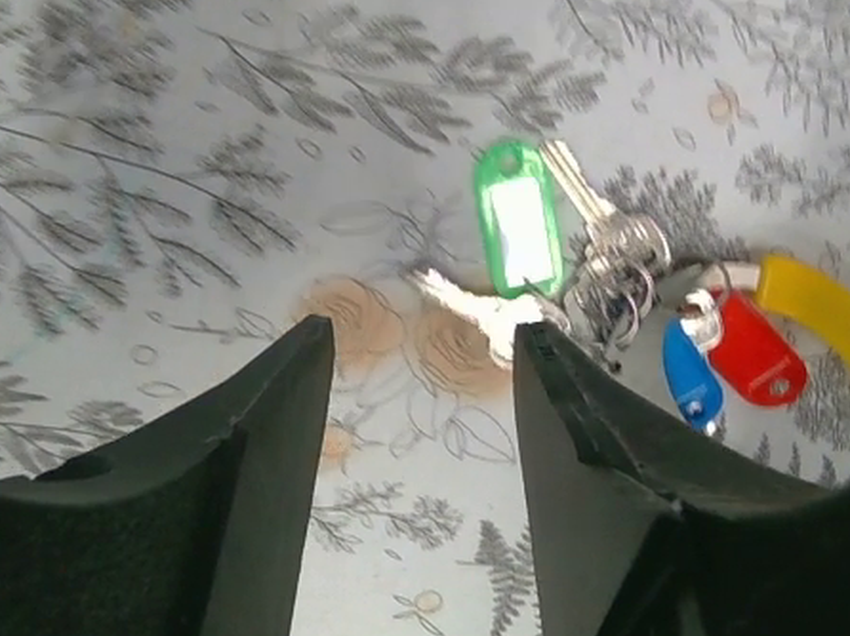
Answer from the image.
Suppose the blue tag at (x=690, y=377) stays put and the gripper edges left from the camera's view. Does the gap between them shrink?
no
Excluding the object nearer the left edge of the view, which one remains, the green-tagged key at (x=513, y=219) or the red tag at (x=757, y=355)?
the red tag
Is a leftward sweep from the image centre the one that risks meeting the red tag at (x=757, y=355)?
no
Should someone behind the camera, looking the same way, grab the blue tag at (x=690, y=377) with their left or right hand to avoid reaching across their body?
right
If a crop box centered on the curved yellow tag at (x=843, y=334) were slid until it was centered on the green-tagged key at (x=513, y=219), would it slide left or right?
left
